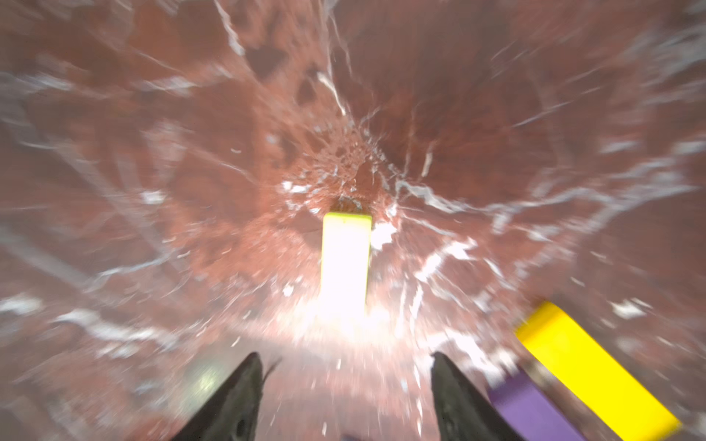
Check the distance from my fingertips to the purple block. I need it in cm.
14.7
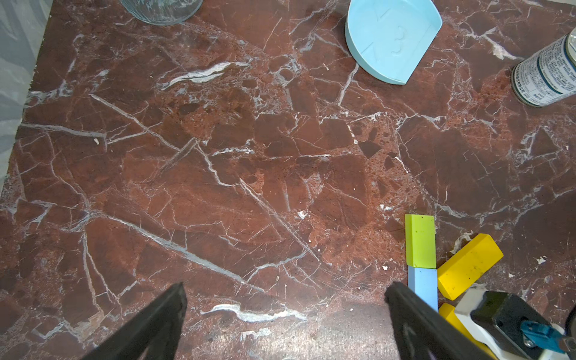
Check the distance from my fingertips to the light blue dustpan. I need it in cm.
37.5
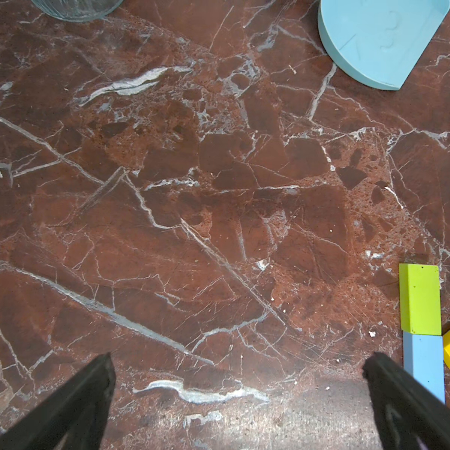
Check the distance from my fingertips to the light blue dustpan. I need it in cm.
34.7
